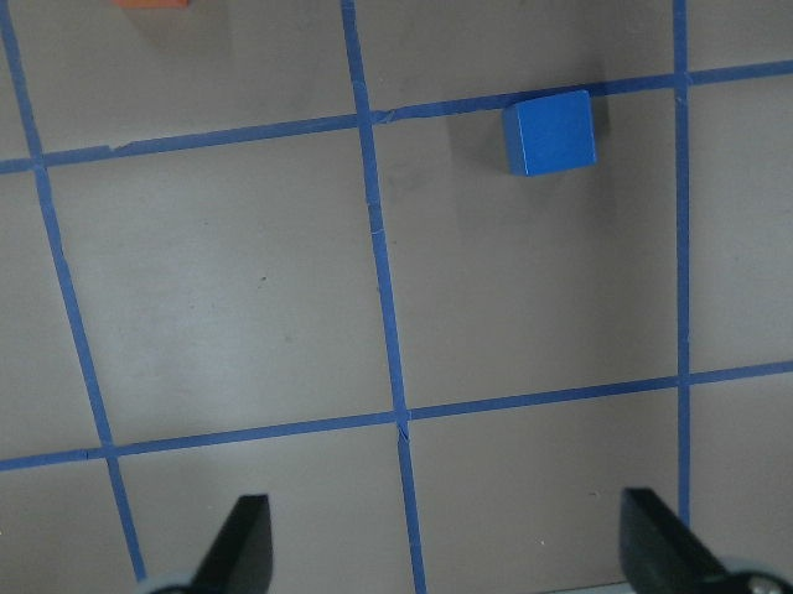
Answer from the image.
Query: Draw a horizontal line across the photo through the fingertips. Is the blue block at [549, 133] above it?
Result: Yes.
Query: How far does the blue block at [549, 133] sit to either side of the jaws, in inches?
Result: With respect to the gripper tips, the lateral displacement of the blue block at [549, 133] is 3.5 inches right.
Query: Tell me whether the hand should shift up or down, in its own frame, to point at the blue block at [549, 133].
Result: In the gripper's frame, pointing straight at the blue block at [549, 133] requires the gripper to move up.
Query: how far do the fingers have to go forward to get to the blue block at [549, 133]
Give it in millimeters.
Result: The axial distance from the jaws to the blue block at [549, 133] is 239 millimeters.
